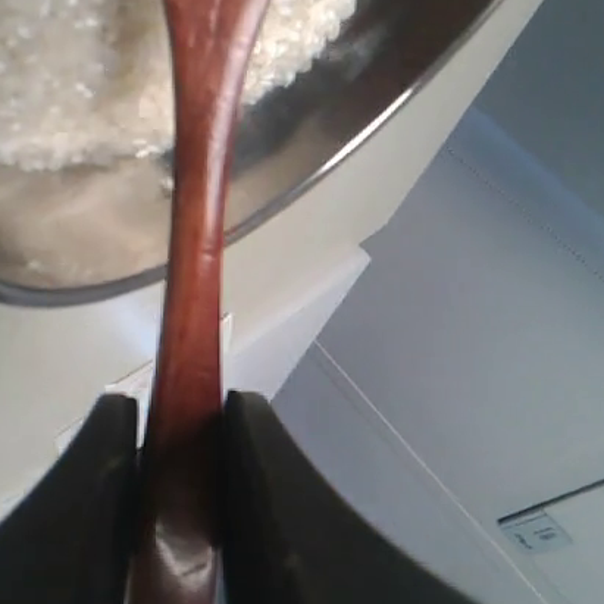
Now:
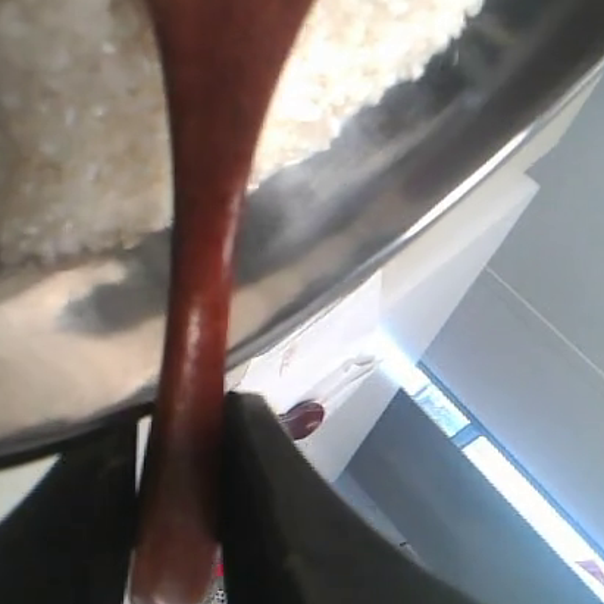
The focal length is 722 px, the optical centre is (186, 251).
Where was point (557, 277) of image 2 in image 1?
[378, 356]
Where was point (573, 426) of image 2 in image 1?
[384, 501]
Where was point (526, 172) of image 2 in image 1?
[360, 245]
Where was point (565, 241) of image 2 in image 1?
[386, 323]
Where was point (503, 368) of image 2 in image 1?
[326, 442]
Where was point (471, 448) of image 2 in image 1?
hidden
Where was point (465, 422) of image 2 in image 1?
hidden
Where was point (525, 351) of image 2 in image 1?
[346, 427]
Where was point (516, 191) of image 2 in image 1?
[353, 259]
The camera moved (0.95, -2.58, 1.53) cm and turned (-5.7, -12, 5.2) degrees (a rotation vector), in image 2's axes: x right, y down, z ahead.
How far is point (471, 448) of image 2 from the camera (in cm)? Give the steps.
In image 1: hidden, so can't triangulate
Estimated depth ≈ 233.8 cm
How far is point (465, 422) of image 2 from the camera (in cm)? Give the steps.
In image 1: hidden, so can't triangulate
Estimated depth ≈ 232.5 cm
